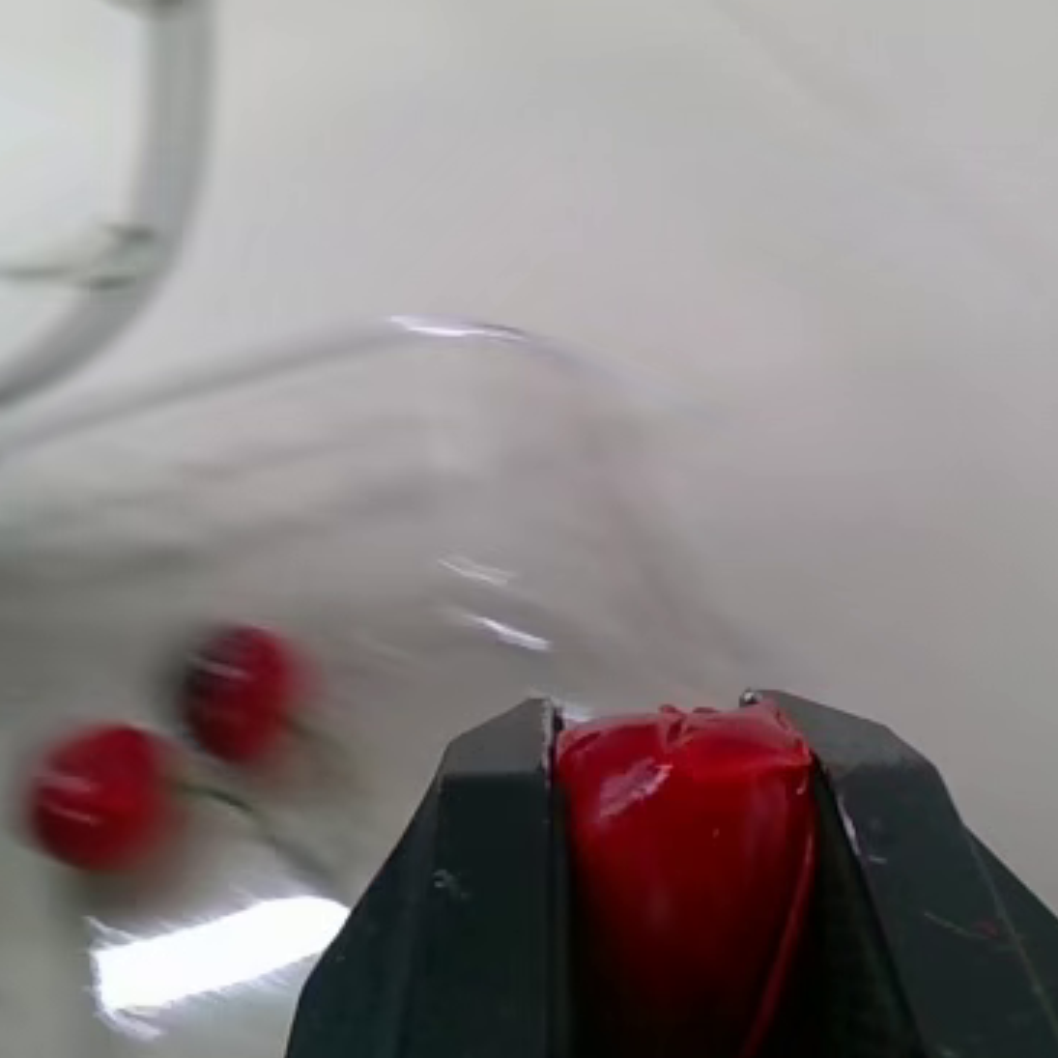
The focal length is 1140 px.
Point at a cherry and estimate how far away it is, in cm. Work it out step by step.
Location: (100, 795)
Opposite edges: (100, 726), (100, 873)
Size in pixels = 873 - 726 = 147 px
Real size ≈ 3.2 cm
Depth = focal length · real size / size in pixels = 1140 · 3.2 / 147 = 24.8 cm
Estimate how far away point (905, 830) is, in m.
0.070
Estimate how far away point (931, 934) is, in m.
0.063
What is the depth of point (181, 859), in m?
0.253
